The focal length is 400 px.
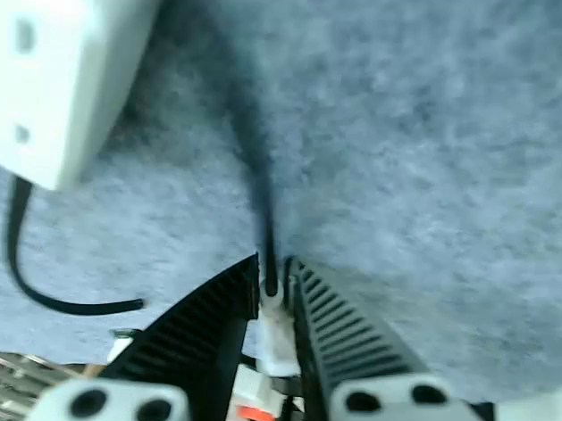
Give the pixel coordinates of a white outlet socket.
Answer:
(56,78)

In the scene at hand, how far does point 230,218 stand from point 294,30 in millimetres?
59

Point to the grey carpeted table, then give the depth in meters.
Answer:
[421,130], 0.075 meters

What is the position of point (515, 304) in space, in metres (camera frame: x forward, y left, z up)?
(0.110, -0.064, -0.026)

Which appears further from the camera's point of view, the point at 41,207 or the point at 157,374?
the point at 41,207

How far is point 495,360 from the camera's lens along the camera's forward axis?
5.49 inches

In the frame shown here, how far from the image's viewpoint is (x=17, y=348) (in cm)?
37.6

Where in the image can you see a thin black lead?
[81,309]

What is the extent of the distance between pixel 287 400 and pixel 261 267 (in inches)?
6.48

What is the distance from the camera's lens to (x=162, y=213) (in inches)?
4.73

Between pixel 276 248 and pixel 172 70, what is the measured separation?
0.194 ft

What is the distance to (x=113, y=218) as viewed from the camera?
13.0 centimetres

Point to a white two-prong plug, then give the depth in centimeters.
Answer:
(274,310), 12.6 centimeters

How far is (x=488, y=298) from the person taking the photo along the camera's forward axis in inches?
4.39

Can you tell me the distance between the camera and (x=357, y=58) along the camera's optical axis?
0.220 ft

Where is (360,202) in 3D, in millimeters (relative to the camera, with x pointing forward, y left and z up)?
(94, -19, 2)

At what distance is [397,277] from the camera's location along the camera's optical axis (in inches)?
4.53

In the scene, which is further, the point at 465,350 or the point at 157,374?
the point at 465,350

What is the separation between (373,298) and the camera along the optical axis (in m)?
0.13

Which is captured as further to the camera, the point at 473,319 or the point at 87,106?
the point at 473,319

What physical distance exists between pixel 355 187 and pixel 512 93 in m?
0.04
